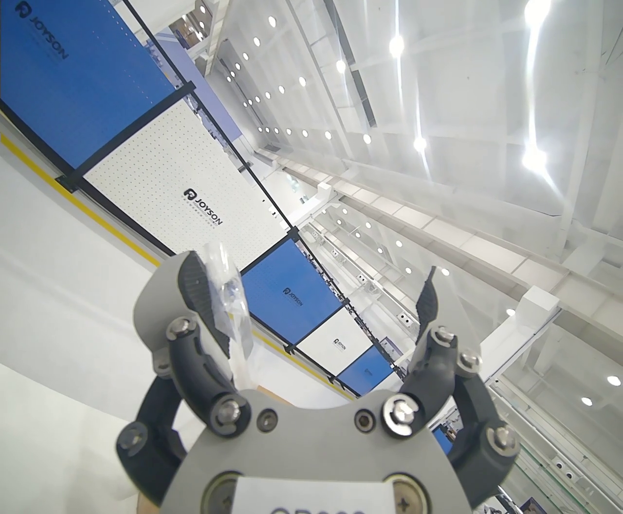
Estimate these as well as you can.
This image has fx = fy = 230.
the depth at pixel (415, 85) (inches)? The camera is 302.3in from pixel (415, 85).
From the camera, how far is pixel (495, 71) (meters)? 5.661m or so.
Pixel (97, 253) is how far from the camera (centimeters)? It's roughly 144.5cm from the lens.
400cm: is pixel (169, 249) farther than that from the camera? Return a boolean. false
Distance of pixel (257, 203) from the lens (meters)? Close to 2.219m.
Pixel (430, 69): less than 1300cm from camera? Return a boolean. true
